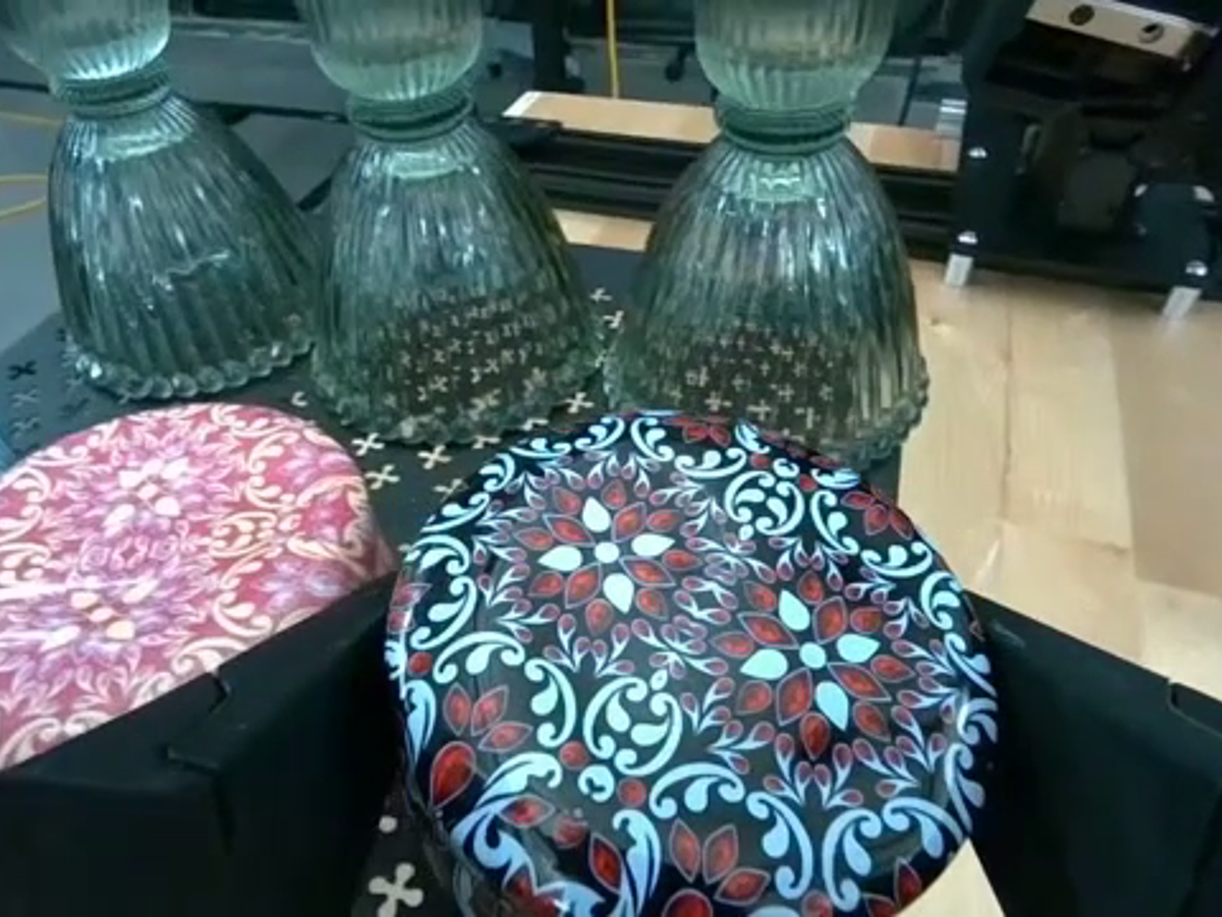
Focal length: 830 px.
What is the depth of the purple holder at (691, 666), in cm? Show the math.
True size ≈ 6.1 cm
Opposite edges: (388, 664), (991, 664)
Size in pixels = 991 - 388 = 603 px
Distance = focal length * true size / size in pixels = 830 * 6.1 / 603 = 8.4 cm
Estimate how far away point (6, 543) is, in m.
0.11
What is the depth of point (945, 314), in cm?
42.7
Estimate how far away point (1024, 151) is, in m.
0.48
